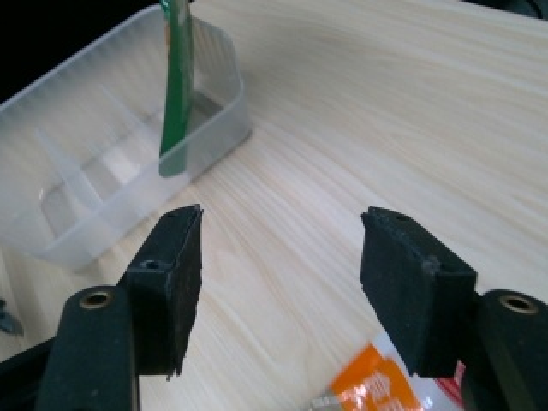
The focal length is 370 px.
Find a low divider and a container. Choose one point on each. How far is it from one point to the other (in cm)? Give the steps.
Low divider: at (67, 175), depth ≈ 39.7 cm
Container: at (12, 154), depth ≈ 35.6 cm
Gap in the image plane ≈ 3.8 cm
Depth gap = 39.7 - 35.6 = 4.1 cm
Total distance = √(gap in the image plane² + depth gap²) = √(3.8² + 4.1²) = 5.6 cm
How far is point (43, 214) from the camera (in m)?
0.38
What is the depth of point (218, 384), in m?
0.24
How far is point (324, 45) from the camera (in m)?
0.40
